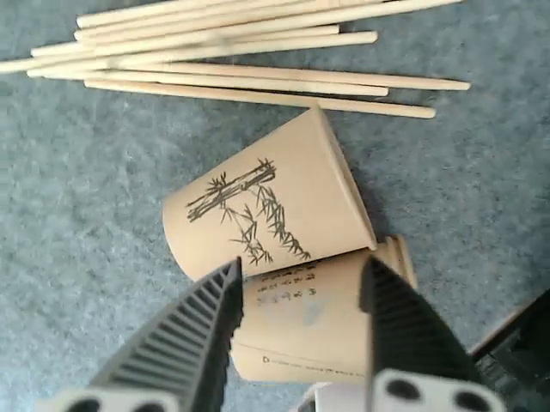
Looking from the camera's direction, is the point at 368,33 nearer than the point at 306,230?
No

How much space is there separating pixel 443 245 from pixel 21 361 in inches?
11.18

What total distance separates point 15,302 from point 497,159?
0.307 meters

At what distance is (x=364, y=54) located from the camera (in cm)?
20.8

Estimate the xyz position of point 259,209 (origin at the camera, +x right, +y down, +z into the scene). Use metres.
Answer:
(-0.006, 0.001, 0.167)

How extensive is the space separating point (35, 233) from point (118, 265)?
0.184 feet

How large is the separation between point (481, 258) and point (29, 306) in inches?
11.11

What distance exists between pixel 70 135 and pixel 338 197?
0.170m

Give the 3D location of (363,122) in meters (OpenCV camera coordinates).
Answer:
(0.049, -0.047, 0.214)

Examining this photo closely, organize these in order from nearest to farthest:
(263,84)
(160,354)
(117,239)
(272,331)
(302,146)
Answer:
(160,354) < (302,146) < (272,331) < (263,84) < (117,239)

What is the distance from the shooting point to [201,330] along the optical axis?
0.096m

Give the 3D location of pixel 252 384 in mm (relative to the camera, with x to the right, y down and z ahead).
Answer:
(-14, 114, 250)

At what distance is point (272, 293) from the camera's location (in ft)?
0.650

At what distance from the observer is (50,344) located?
0.848 ft

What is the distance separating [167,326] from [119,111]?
0.547 ft

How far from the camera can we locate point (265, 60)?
0.696 feet

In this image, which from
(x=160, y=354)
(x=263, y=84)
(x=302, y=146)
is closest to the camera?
(x=160, y=354)

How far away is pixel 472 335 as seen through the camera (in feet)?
0.756

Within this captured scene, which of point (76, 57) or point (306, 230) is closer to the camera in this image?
point (306, 230)

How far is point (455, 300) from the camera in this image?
0.228 m

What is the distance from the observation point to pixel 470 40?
0.202m

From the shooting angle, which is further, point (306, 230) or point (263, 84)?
point (263, 84)

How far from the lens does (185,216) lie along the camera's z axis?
183 mm
